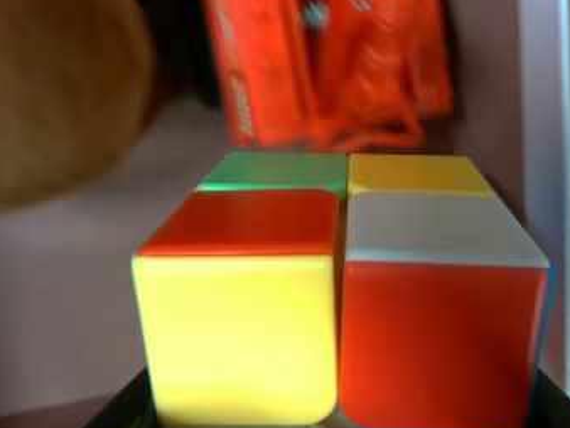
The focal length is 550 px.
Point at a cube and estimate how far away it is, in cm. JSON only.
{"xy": [235, 263], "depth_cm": 6.5}
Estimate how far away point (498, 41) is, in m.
0.107
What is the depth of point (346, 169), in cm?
9.4
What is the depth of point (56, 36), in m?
0.101
